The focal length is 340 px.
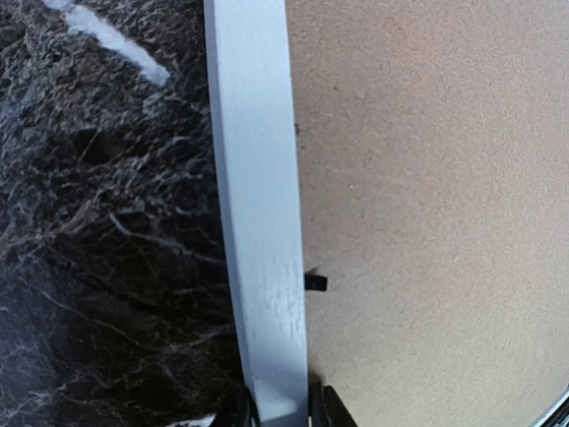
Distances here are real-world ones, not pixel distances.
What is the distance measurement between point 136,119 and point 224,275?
0.147ft

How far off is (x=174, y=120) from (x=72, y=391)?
0.082 meters

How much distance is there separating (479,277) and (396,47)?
3.40 inches

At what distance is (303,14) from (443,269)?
3.41 inches

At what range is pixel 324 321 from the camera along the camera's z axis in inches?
3.50

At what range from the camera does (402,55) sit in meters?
0.083

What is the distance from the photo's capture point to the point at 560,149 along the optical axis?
122 mm

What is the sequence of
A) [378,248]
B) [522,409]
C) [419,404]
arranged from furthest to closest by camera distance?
[522,409] → [419,404] → [378,248]

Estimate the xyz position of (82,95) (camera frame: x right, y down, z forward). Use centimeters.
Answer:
(-4.6, -2.7, 6.5)

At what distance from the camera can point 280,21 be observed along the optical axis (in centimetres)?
6.4

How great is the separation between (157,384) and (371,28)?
11.6 centimetres

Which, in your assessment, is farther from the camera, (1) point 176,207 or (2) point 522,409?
(2) point 522,409

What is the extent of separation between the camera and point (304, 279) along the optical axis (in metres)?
0.084

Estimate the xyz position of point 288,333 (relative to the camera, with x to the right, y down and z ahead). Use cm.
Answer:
(0.1, 2.9, 7.8)

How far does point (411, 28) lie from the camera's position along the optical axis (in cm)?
8.3

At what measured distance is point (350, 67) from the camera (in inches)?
3.10

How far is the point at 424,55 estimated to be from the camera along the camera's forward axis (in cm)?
8.6

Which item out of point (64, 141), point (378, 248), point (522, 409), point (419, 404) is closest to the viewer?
point (64, 141)

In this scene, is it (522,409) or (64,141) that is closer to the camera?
(64,141)

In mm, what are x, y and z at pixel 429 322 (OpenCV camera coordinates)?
(50, 37, 105)

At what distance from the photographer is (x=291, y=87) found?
0.075m

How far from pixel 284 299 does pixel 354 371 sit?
4.3cm

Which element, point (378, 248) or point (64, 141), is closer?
point (64, 141)
